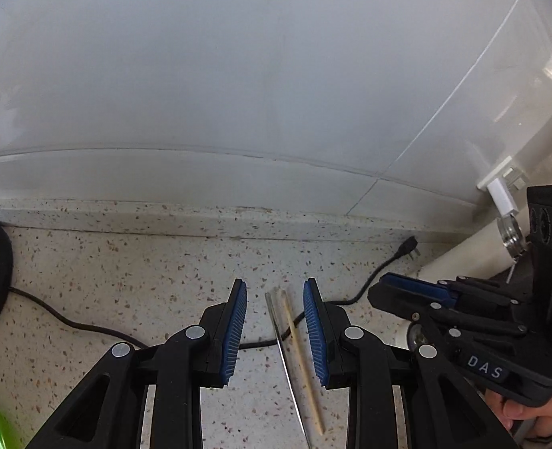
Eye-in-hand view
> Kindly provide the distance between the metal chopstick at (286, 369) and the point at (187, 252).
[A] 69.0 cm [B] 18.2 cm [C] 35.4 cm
[B]
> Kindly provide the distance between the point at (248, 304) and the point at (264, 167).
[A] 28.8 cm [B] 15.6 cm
[B]
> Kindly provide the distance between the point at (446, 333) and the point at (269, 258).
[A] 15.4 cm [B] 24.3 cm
[B]
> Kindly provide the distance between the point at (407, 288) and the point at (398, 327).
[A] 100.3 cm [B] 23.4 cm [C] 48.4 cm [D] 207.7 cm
[B]
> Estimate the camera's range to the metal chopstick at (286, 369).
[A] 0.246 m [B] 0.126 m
[A]
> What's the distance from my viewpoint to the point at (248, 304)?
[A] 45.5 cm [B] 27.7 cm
[B]
